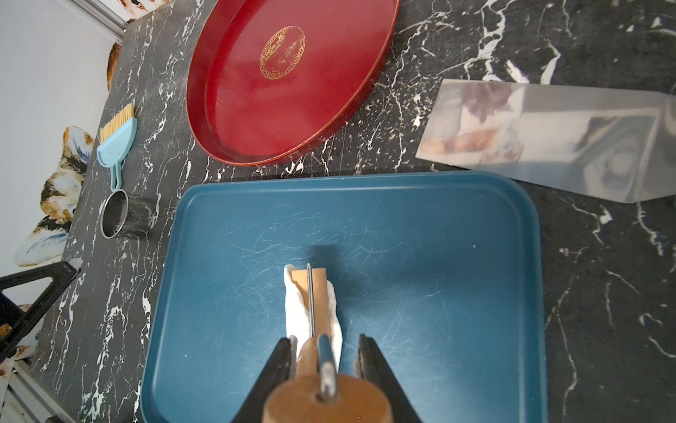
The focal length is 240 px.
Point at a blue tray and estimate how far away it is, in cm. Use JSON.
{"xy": [426, 244], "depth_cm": 18.9}
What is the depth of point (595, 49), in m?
0.170
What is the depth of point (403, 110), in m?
0.224
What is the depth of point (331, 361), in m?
0.069
